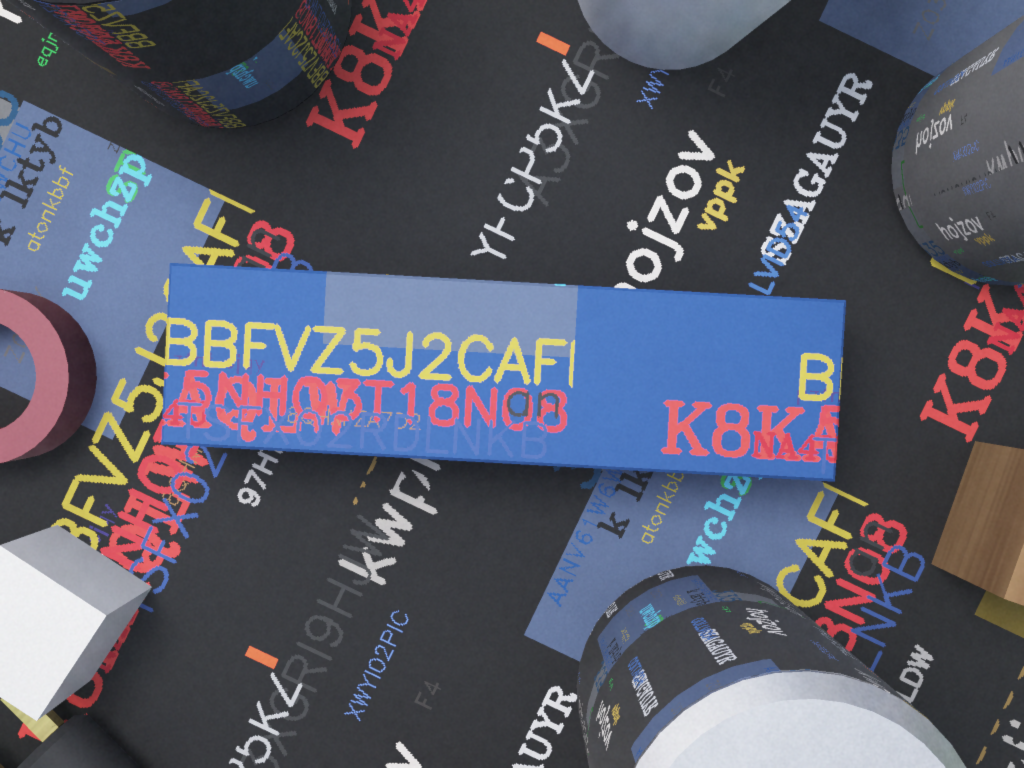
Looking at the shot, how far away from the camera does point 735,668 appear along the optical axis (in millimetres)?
201

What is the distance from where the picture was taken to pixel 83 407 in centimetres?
29.3

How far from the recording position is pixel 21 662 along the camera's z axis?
266mm

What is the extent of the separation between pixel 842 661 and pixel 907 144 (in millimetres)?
151

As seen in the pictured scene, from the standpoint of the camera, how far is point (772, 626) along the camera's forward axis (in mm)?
227

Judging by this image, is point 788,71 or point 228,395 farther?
point 788,71

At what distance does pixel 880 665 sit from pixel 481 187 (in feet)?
0.613

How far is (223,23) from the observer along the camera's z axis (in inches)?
8.65

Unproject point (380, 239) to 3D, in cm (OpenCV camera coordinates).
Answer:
(-3.9, -4.3, 29.8)

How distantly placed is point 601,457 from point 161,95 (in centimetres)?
14.8

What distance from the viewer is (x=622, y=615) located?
0.277 m

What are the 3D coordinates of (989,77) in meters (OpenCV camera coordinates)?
(0.112, -0.072, 0.234)

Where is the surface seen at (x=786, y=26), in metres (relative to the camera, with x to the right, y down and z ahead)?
(0.082, -0.106, 0.296)

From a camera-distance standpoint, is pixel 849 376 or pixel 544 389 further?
pixel 849 376

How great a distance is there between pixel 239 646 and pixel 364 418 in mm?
92

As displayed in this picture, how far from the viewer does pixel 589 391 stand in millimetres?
259

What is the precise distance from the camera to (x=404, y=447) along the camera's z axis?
10.22 inches

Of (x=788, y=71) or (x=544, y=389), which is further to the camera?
(x=788, y=71)

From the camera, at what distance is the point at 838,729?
0.190 metres

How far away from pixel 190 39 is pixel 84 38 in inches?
0.86

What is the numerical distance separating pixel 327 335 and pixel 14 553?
0.338ft
